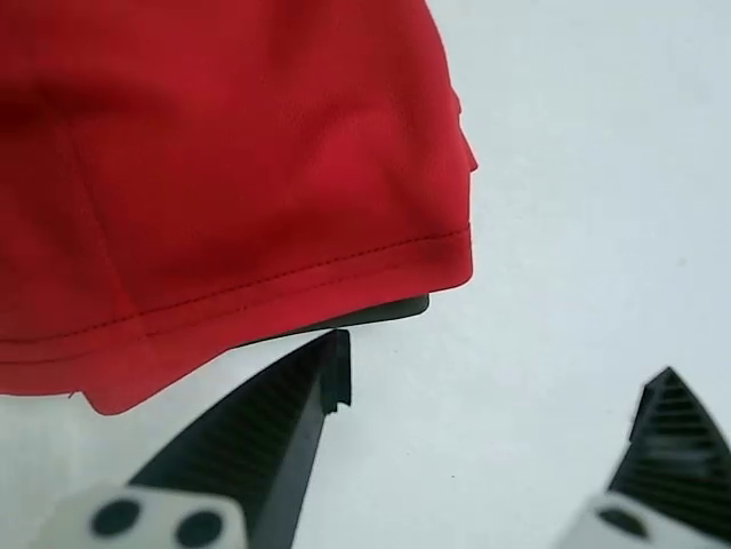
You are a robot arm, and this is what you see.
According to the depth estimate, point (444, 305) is 20 centimeters from the camera.
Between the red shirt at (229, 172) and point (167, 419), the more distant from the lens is point (167, 419).
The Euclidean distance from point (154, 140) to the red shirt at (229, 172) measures 2 centimeters.
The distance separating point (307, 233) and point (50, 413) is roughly 12 centimeters.
